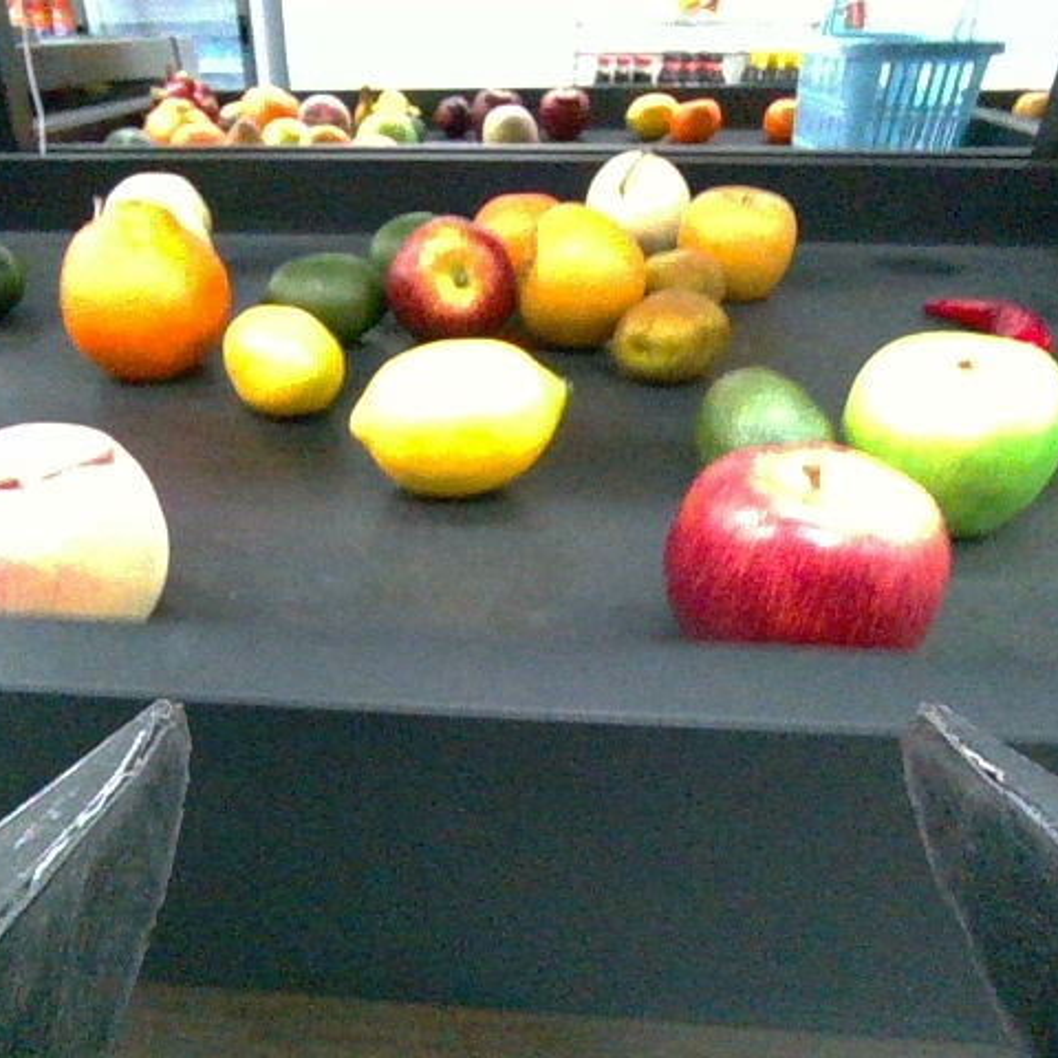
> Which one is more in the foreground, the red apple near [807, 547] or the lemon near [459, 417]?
Of the red apple near [807, 547] and the lemon near [459, 417], the one in front from the camera's view is the red apple.
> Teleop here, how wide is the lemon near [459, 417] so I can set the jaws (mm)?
The lemon near [459, 417] measures 76 millimeters across.
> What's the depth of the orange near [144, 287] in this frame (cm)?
The range from the camera to the orange near [144, 287] is 47.6 centimeters.
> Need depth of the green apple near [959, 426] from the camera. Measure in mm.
The green apple near [959, 426] lies at roughly 324 millimeters from the camera.
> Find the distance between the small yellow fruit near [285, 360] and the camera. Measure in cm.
The camera sees the small yellow fruit near [285, 360] at a depth of 43.9 centimeters.
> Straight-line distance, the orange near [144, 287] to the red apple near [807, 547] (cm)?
distance from the orange near [144, 287] to the red apple near [807, 547] is roughly 38.7 centimeters
